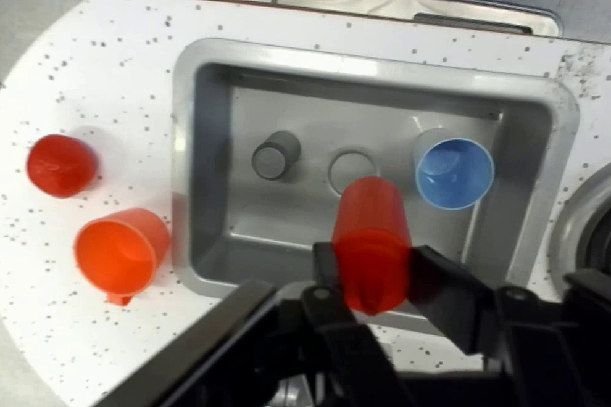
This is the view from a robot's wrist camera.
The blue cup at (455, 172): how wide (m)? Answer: A grasp on the blue cup at (455, 172) requires a jaw opening of about 0.049 meters.
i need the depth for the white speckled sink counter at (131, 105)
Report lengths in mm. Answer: The white speckled sink counter at (131, 105) has a depth from the camera of 311 millimeters.
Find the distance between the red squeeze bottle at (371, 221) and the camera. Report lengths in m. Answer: Relative to the camera, the red squeeze bottle at (371, 221) sits at a depth of 0.172 meters.
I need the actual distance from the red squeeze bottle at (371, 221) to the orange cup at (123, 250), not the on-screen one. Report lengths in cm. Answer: The straight-line distance between the red squeeze bottle at (371, 221) and the orange cup at (123, 250) is 23.0 centimeters.
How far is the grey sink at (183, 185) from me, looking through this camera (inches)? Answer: The grey sink at (183, 185) has a depth from the camera of 12.7 inches.
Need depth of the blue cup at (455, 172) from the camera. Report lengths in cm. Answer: The blue cup at (455, 172) is at a depth of 30.6 centimeters.
